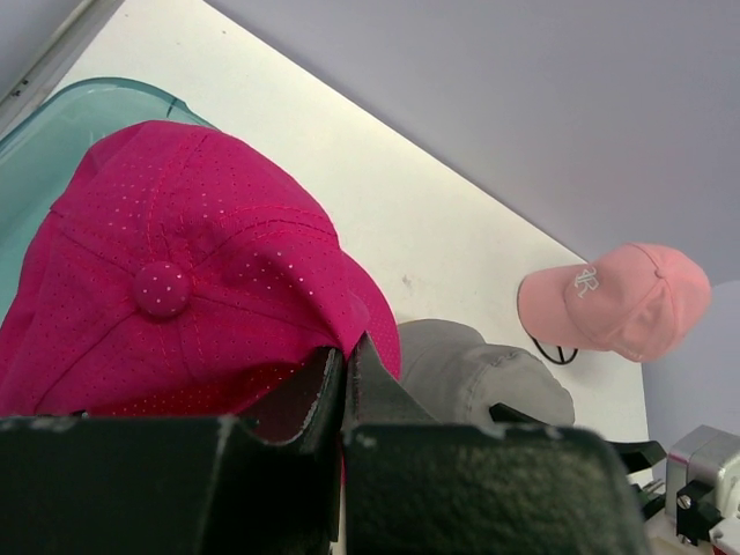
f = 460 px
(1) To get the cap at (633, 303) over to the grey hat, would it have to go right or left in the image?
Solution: left
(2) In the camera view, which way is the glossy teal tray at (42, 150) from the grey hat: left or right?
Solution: left
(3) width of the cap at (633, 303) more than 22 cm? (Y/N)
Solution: N
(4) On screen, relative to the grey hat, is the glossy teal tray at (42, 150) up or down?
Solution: up
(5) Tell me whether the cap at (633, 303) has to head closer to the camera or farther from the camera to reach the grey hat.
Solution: closer
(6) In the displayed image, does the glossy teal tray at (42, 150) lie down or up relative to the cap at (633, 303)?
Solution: up
